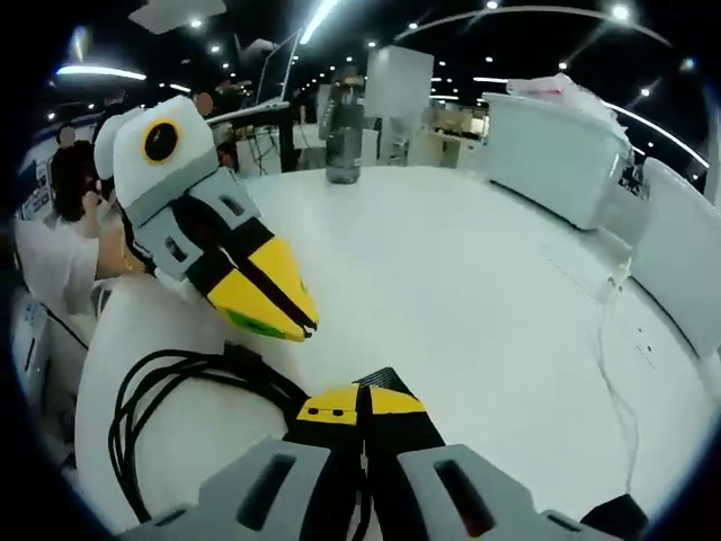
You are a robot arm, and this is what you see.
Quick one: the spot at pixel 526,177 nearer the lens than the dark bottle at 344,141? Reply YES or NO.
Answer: NO
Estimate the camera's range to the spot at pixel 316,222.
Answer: 0.309 m
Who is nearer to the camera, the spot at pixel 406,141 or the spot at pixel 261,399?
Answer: the spot at pixel 261,399
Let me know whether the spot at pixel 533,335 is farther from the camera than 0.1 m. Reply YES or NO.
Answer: YES
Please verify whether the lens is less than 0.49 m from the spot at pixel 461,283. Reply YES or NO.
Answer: YES
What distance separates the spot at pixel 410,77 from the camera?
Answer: 3.610 m
